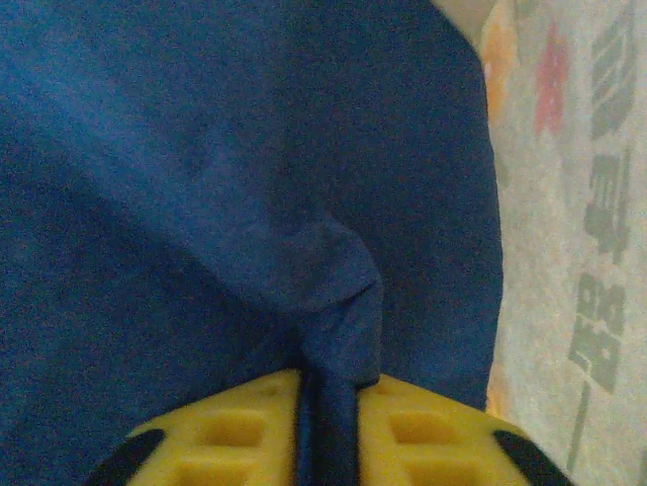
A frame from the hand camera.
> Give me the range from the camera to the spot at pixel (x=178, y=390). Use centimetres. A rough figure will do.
8 centimetres.
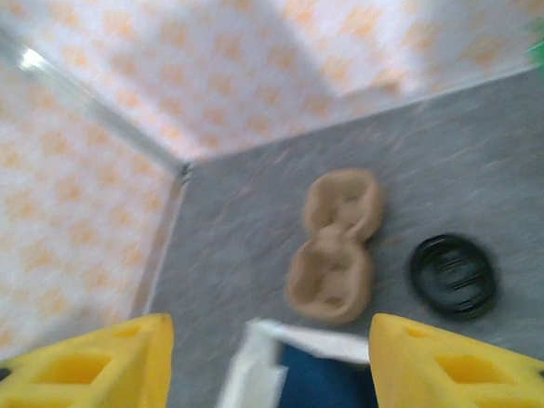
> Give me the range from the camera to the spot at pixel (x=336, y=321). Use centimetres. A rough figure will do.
45 centimetres.
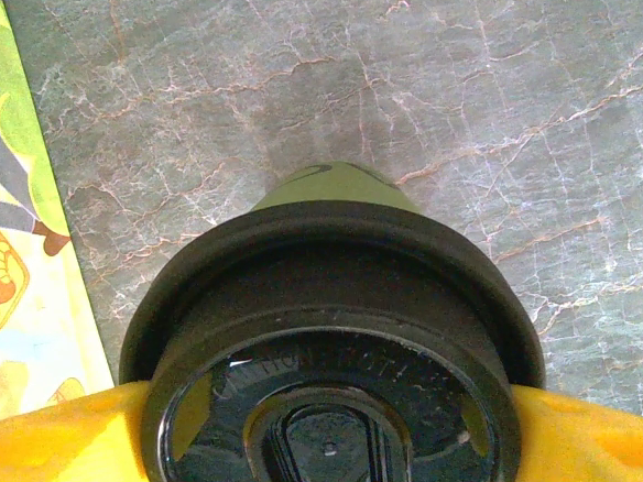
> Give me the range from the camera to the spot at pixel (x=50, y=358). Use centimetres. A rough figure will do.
19 centimetres.
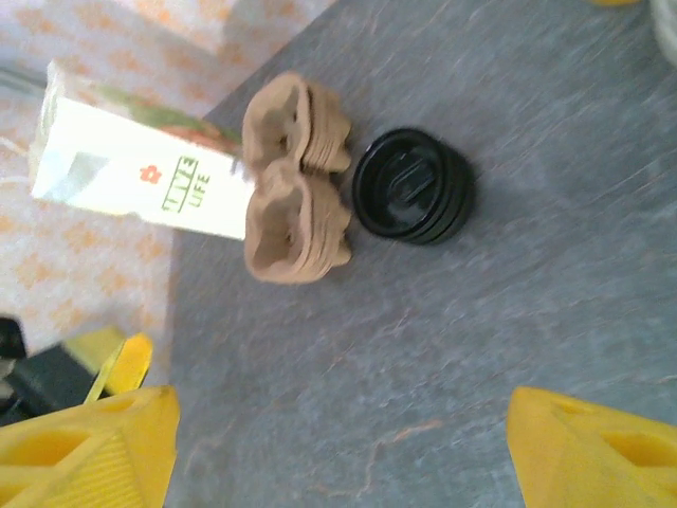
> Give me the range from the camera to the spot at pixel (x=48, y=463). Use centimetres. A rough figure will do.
7 centimetres.
